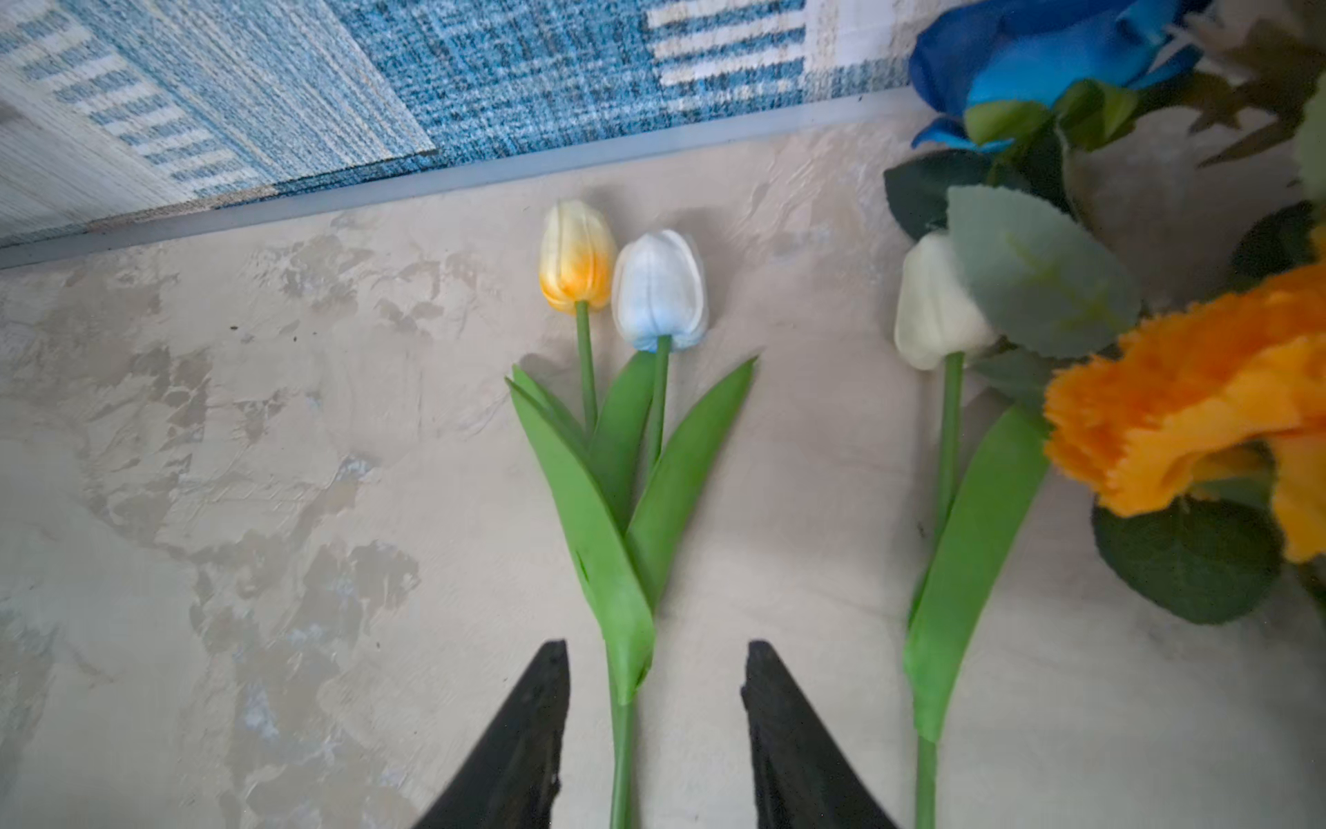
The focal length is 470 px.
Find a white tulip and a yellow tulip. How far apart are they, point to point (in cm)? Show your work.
White tulip: pixel (934, 308), depth ≈ 14.3 cm
Yellow tulip: pixel (577, 259), depth ≈ 18.1 cm
Difference across the image ≈ 11.8 cm
Depth difference = 18.1 - 14.3 = 3.8 cm
Total distance = √(difference across the image² + depth difference²) = √(11.8² + 3.8²) = 12.4 cm
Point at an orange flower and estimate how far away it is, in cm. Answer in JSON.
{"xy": [1204, 410], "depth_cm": 7.8}
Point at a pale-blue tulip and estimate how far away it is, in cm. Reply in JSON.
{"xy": [661, 288], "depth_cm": 16.3}
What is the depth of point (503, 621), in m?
0.182
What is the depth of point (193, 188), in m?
0.321
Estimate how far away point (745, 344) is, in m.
0.186
